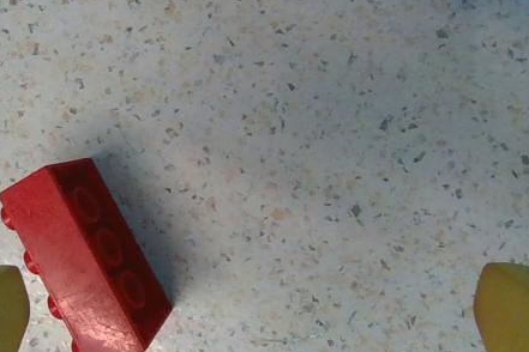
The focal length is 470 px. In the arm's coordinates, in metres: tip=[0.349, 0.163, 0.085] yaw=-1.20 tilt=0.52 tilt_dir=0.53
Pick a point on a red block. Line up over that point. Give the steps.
Red block: at (88, 264)
Going straight down, the gripper lands at: (268, 223)
Error right in the picture ≈ -0.052 m
Error up in the picture ≈ -0.008 m
Picture right, in the arm's axes = (cos(yaw), sin(yaw)) = (cos(-1.20), sin(-1.20)) = (0.362, -0.932)
Picture up, in the arm's axes = (-sin(yaw), cos(yaw)) = (0.932, 0.362)
Move = error right · picture right + error up · picture up = -0.052 · (0.362, -0.932) + (-0.008) · (0.932, 0.362) = (-0.026, 0.046) m
Goal = tip + move = (0.349, 0.163) + (-0.026, 0.046) = (0.323, 0.209) m
Distance to move = √((-0.026)² + 0.046²) = 0.053 m
Lined up before moving (within 0.02 m)? 0.053 ≥ 0.02, so no
